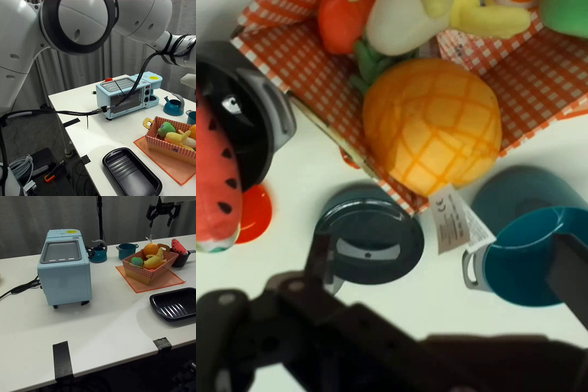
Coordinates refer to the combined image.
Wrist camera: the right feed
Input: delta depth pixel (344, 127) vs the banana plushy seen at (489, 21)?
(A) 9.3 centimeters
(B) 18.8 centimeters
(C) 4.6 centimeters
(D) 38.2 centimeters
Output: C
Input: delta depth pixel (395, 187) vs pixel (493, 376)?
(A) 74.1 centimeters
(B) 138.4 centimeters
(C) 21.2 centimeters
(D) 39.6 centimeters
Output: C
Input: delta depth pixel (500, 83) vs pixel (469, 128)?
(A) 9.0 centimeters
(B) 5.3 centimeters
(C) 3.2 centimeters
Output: A
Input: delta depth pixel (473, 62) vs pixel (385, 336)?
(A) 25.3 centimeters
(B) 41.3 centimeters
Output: A
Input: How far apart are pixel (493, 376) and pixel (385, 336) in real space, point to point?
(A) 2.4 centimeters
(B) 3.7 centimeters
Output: A
